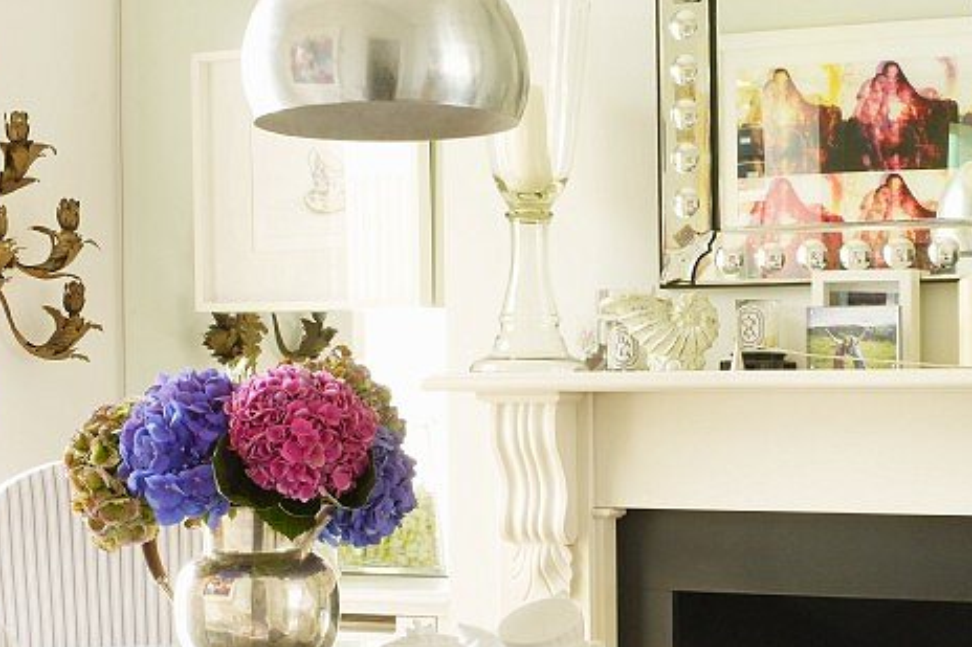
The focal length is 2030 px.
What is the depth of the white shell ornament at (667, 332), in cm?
367.6
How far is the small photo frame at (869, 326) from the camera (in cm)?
358.8
